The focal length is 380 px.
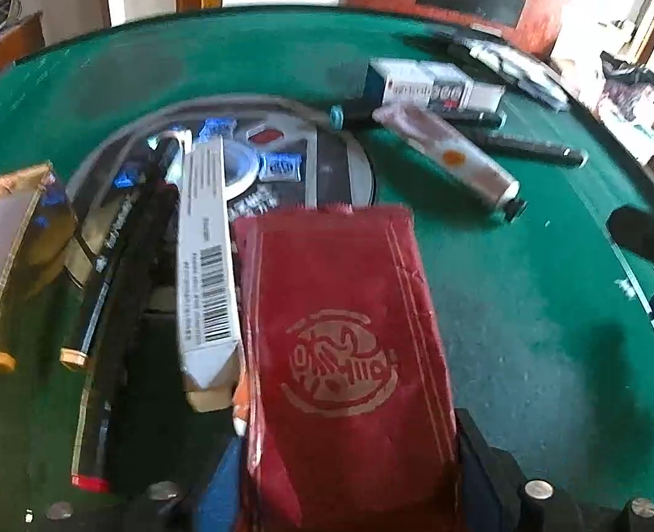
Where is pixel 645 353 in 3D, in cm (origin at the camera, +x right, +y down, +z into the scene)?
(18.5, 4.4, 15.7)

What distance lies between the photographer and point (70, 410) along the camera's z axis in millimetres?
119

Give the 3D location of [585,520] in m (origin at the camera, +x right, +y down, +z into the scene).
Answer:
(0.058, 0.056, 0.055)

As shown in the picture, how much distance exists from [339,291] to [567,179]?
0.785 feet

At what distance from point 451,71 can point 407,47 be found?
0.525 ft

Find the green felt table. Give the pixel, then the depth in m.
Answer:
(538, 334), 0.160 m

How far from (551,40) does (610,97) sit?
41.2cm

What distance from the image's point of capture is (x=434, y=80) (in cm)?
24.9

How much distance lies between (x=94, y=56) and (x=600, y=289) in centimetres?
56.8

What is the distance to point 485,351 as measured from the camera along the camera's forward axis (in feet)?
0.498

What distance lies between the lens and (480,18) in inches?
53.15

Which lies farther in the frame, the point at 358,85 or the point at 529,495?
the point at 358,85

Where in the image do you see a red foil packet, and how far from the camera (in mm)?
(348, 346), 111 mm

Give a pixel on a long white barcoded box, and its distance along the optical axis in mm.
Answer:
(207, 266), 124 mm

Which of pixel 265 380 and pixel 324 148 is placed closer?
pixel 265 380

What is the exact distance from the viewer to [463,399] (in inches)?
5.40

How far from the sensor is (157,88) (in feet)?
0.924

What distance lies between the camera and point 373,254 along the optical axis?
0.132 meters

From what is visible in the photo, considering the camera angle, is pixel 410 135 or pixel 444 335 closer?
pixel 444 335

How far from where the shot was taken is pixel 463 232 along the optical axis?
0.644 feet
